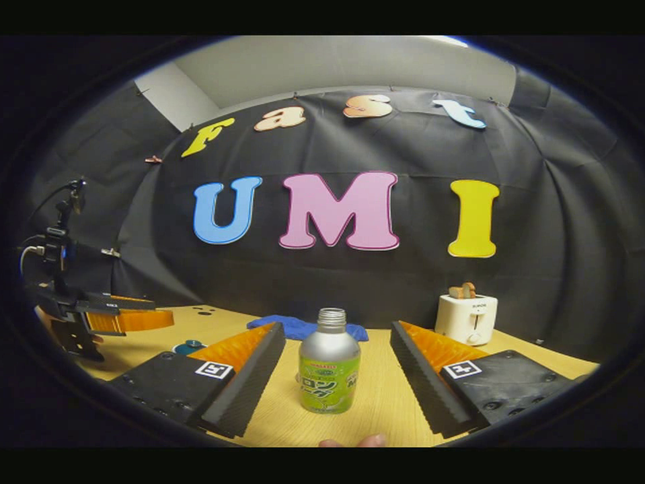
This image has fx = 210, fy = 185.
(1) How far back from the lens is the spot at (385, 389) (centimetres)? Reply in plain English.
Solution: From the viewpoint of this photo, the spot at (385, 389) is 24.4 centimetres away.
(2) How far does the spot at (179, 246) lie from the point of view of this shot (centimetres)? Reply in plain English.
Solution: The spot at (179, 246) appears at a camera distance of 70.4 centimetres.
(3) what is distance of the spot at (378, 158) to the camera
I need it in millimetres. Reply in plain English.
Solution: The depth of the spot at (378, 158) is 625 millimetres.
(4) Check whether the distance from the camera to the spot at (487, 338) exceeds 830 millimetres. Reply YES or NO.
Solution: NO
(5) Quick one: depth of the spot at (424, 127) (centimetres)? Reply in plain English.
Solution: The distance between the lens and the spot at (424, 127) is 59.5 centimetres.
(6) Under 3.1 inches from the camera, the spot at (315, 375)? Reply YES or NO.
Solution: NO
